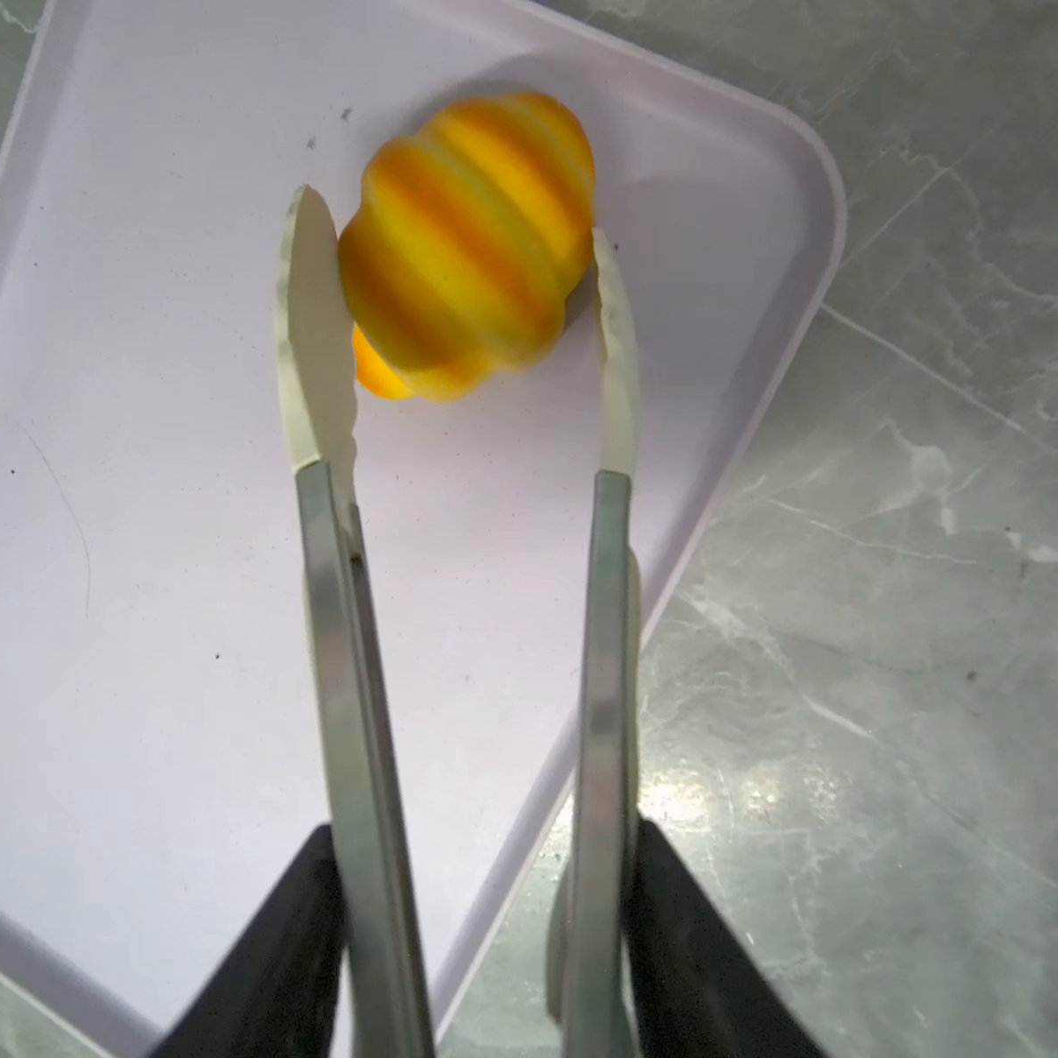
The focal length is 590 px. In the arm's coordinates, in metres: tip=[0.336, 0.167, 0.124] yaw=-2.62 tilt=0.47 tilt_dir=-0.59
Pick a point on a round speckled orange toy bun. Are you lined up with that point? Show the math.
Round speckled orange toy bun: at (468, 244)
Where the gripper would land: (475, 848)
Error right in the picture ≈ -0.015 m
Error up in the picture ≈ 0.111 m
Picture right, in the arm's axes = (cos(yaw), sin(yaw)) = (cos(-2.62), sin(-2.62)) = (-0.867, -0.498)
Picture up, in the arm's axes = (-sin(yaw), cos(yaw)) = (0.498, -0.867)
Move = error right × picture right + error up × picture up = -0.015 × (-0.867, -0.498) + 0.111 × (0.498, -0.867) = (0.068, -0.089) m
Goal = tip + move = (0.336, 0.167) + (0.068, -0.089) = (0.404, 0.078) m
Distance to move = √(0.068² + (-0.089)²) = 0.112 m
Lined up (within 0.02 m)? 0.112 ≥ 0.02, so no
